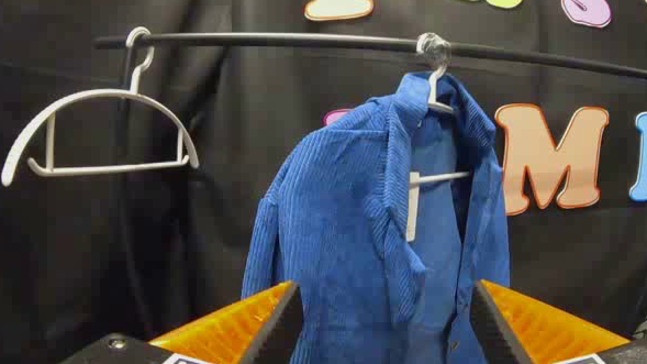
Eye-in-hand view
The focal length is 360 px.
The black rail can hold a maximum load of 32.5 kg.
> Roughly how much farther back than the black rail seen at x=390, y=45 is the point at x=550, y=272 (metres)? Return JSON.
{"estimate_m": 0.391}
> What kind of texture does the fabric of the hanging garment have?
Ribbed, with raised vertical lines
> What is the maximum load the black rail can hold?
32.5 kg
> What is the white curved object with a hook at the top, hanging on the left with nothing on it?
It is an empty clothes hanger.
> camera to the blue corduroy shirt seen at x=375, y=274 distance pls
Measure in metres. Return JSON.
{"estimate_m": 0.291}
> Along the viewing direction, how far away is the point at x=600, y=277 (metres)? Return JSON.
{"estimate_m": 0.724}
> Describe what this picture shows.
A blue corduroy shirt and an empty white hanger hang from a black rail in front of a dark cloth with colourful letters, with orange and black gripper fingers at the bottom.
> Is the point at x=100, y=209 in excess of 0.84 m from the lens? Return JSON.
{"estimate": false}
